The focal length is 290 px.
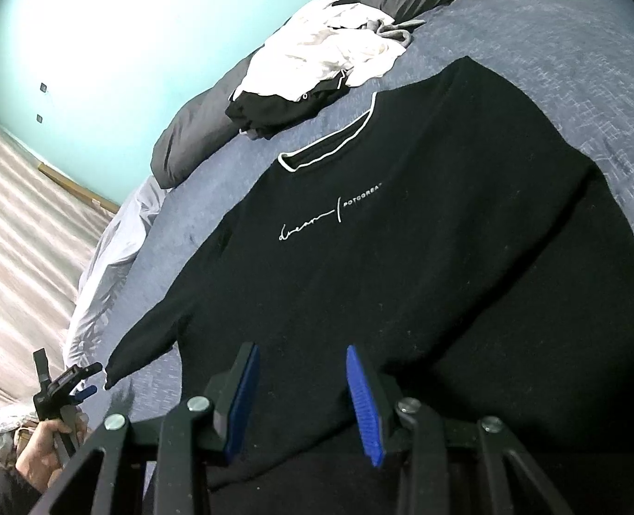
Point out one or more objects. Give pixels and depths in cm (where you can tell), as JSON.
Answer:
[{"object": "black sweater", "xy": [397, 262], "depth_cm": 18.4}, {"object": "blue-grey bed", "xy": [559, 53]}]

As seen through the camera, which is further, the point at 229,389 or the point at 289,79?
the point at 289,79

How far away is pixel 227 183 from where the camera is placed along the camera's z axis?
61.3cm

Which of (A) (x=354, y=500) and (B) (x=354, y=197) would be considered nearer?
(A) (x=354, y=500)

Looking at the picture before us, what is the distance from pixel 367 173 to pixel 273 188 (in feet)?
0.54

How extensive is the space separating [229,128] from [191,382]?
0.82 meters

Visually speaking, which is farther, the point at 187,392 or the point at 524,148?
the point at 187,392

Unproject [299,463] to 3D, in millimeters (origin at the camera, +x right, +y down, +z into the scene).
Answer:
(-9, 129, 145)

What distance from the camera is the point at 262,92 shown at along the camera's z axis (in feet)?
1.82

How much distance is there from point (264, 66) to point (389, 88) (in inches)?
13.66

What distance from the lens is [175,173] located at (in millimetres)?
1053

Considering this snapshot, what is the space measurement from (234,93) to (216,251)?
1.753ft

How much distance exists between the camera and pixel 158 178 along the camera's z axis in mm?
1090

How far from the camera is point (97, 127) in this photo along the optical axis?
3.777ft

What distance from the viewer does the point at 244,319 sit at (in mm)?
269

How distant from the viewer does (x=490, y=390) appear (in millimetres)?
104

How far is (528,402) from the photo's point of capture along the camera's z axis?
0.09 metres

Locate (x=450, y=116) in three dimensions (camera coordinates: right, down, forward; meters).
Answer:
(0.119, -0.127, 0.211)
